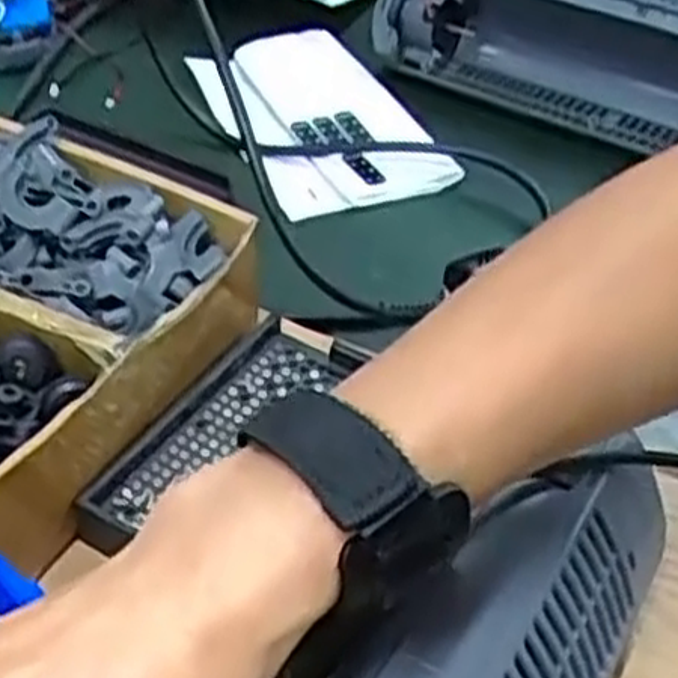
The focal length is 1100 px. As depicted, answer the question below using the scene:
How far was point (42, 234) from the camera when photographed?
469 mm

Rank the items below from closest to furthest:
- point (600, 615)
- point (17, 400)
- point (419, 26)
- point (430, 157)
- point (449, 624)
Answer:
point (449, 624), point (600, 615), point (17, 400), point (430, 157), point (419, 26)

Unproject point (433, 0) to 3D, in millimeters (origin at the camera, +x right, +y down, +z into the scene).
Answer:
(63, -225, 737)

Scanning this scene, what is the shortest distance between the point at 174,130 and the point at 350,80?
13.4cm

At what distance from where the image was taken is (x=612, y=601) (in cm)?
36.4

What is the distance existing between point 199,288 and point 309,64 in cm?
34.7

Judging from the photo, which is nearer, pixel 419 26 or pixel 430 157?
pixel 430 157

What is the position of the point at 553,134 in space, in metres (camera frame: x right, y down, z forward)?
(0.136, -0.129, 0.703)

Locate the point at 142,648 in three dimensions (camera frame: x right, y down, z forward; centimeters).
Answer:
(-4.2, 6.6, 23.5)

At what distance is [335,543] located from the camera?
0.811ft

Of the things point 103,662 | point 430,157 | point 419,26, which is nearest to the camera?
point 103,662

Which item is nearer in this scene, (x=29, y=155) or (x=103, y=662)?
(x=103, y=662)

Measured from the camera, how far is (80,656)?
0.234 meters

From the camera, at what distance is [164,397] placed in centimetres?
46.4

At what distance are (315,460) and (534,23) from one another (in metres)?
0.547

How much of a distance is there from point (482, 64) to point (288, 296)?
1.037 feet

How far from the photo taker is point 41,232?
46.9 cm

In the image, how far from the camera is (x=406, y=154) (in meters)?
0.648

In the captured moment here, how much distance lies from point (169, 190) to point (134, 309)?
72 millimetres

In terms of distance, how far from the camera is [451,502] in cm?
26.0

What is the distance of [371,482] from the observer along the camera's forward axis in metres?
0.245

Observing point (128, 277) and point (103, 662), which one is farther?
point (128, 277)

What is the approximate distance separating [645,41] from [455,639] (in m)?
0.499
